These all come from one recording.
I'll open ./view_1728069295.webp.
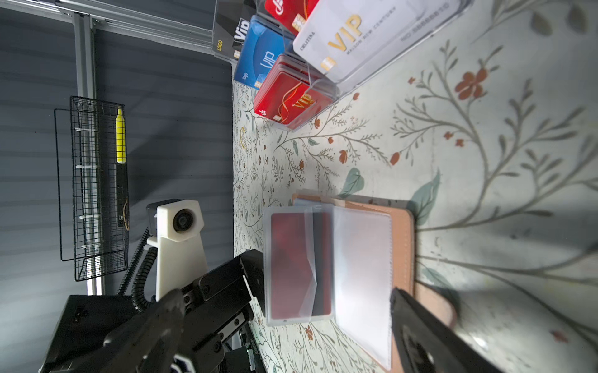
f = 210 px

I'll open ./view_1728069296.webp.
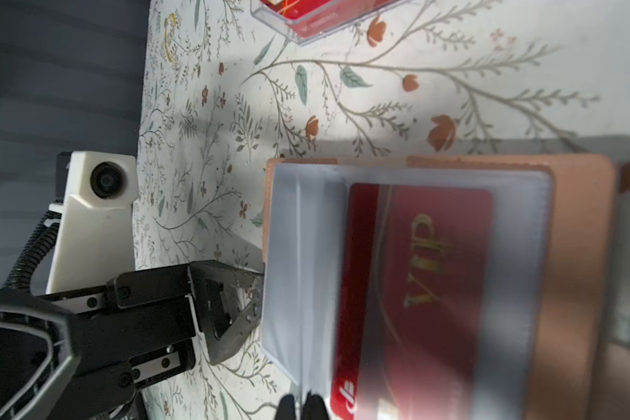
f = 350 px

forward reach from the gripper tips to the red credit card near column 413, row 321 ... 0.03 metres
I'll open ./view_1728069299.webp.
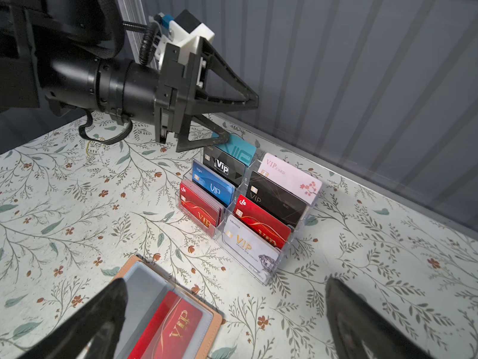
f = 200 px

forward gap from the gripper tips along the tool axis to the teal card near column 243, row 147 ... 0.24 metres
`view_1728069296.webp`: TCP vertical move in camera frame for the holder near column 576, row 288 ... Up
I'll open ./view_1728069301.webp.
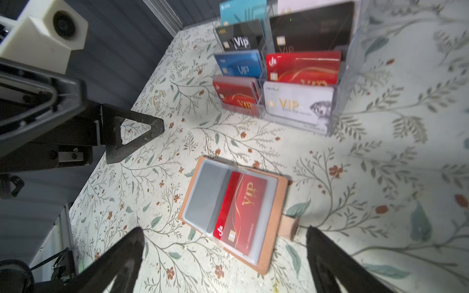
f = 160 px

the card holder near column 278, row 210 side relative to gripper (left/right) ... Right
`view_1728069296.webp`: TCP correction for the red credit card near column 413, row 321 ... 0.04 metres to the right, then 0.01 metres up
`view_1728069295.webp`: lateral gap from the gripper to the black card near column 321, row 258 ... 0.03 metres to the right
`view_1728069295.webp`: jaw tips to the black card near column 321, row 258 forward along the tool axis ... 0.08 metres
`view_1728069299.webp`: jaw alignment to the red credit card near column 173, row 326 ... 0.06 metres to the left, then 0.18 metres down
